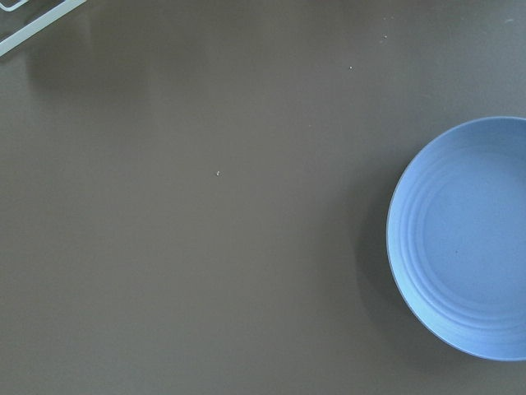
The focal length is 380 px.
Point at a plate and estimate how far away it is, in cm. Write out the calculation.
Location: (468, 239)
Edge pixels: (456, 127), (456, 347)
Size in pixels = 347 - 127 = 220 px
Actual size ≈ 20.6 cm
Distance = focal length · actual size / size in pixels = 380 · 20.6 / 220 = 35.6 cm
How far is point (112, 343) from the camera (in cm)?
37.3
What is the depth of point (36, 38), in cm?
39.2
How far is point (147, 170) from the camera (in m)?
0.38
